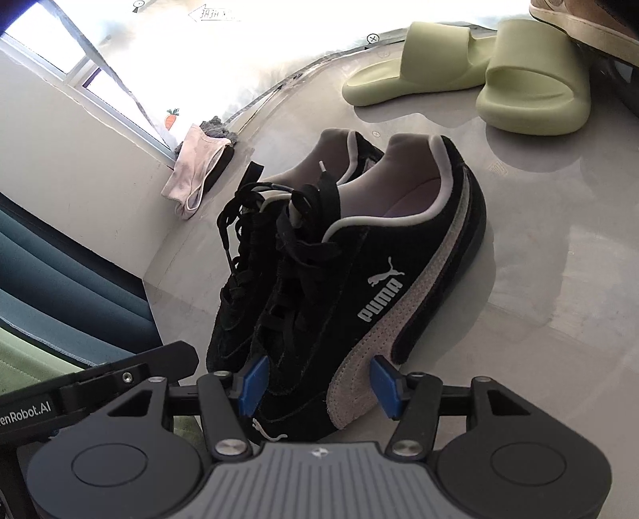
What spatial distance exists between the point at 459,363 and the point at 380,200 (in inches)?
4.50

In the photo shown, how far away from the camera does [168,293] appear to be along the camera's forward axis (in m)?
0.486

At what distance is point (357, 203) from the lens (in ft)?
0.581

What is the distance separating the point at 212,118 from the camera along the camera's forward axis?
0.656m

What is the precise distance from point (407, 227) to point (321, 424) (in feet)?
0.424

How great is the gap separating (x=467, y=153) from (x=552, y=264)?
0.458 ft

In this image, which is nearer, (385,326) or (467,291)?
(385,326)

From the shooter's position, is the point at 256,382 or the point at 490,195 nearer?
the point at 256,382

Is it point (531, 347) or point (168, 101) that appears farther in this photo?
point (168, 101)

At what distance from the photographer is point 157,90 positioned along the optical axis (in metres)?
0.528

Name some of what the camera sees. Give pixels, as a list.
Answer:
- loose laces (287, 233)

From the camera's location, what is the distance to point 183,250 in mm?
532

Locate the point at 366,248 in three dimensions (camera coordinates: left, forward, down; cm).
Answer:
(-2.2, 14.4, -1.9)

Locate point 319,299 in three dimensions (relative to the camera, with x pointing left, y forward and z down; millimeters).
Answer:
(1, 154, 7)

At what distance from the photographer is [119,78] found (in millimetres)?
417

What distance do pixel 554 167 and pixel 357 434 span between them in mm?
260

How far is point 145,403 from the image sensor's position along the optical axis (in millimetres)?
74

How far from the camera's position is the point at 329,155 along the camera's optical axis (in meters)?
0.222
